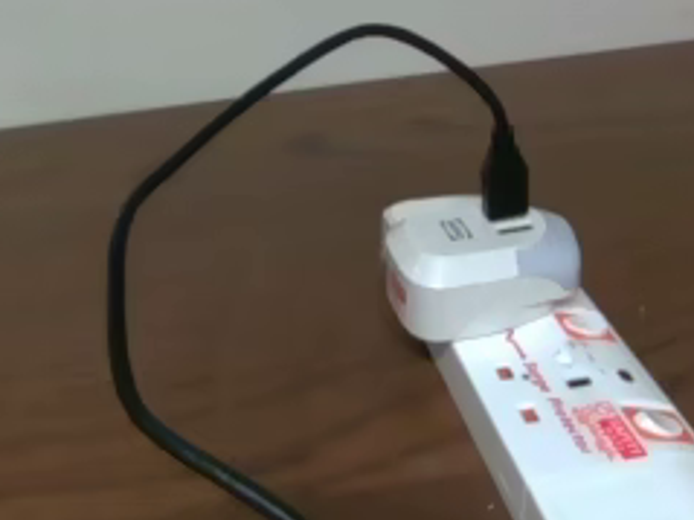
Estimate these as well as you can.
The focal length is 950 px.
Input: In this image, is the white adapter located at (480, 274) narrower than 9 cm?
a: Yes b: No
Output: a
